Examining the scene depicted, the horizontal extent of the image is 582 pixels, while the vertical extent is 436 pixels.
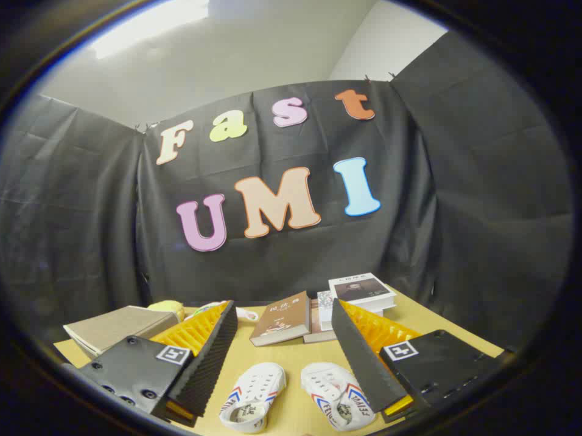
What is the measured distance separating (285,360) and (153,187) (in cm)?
125.5

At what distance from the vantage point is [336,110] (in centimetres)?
100.1

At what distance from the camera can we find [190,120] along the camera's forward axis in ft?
3.60

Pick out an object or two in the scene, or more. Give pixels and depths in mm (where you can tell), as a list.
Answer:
- brown book (283,320): 492 mm
- grey flat box (115,328)
- wooden table (295,355): 383 mm

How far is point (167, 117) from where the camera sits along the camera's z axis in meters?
1.16

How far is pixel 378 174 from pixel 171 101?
1629mm

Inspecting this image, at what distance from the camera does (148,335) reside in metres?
0.25

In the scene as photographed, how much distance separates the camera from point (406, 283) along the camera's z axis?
0.82 m

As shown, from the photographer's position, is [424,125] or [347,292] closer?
[347,292]

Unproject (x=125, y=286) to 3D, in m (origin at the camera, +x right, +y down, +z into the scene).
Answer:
(-0.941, 0.432, 0.776)

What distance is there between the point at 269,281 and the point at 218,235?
1.235ft

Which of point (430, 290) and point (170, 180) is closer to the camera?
point (430, 290)

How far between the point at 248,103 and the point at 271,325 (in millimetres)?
1361

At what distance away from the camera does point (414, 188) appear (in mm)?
860

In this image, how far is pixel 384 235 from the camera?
865 millimetres

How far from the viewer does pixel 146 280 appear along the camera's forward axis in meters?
0.94

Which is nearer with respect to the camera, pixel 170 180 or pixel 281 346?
pixel 281 346

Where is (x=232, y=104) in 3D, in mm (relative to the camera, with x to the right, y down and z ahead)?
(-379, -870, 1087)
